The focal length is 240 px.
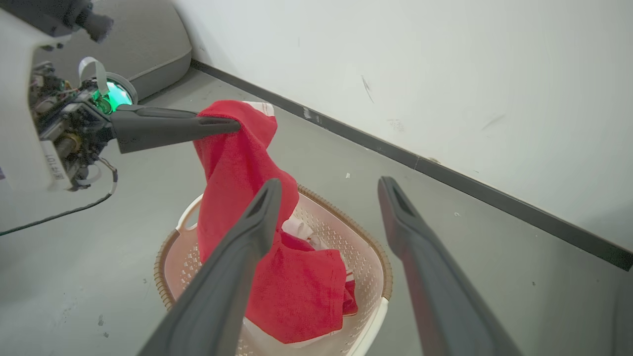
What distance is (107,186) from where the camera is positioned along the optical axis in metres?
0.62

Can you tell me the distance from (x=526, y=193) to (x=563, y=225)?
0.09 metres

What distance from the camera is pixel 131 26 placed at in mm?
743

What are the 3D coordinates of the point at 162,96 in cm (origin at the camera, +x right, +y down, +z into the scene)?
(-57.1, -29.1, 89.3)

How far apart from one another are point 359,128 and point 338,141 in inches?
2.91

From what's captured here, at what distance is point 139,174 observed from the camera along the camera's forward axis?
2.109 ft

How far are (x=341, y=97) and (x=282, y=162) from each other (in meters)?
0.23

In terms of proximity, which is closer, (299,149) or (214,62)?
(299,149)

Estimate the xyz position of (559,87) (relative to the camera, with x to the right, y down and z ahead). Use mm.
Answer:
(336, -121, 321)

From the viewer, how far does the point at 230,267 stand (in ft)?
0.22

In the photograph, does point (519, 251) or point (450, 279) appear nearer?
point (450, 279)

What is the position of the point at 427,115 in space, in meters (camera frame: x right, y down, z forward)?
(0.223, -0.118, 0.487)

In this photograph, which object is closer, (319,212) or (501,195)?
(319,212)

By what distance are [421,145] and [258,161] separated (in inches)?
17.56

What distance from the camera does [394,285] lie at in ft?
1.41

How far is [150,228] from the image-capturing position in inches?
21.02

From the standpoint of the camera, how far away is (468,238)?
1.562ft

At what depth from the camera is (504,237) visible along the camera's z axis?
0.47 metres

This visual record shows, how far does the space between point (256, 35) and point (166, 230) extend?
0.55m

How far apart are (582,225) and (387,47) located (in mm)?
481

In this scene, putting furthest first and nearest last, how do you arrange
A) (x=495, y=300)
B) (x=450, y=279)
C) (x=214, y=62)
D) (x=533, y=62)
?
(x=214, y=62) > (x=495, y=300) > (x=533, y=62) > (x=450, y=279)

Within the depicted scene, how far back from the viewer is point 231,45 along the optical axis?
76.8cm

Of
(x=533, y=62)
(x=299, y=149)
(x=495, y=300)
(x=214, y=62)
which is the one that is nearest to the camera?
(x=533, y=62)
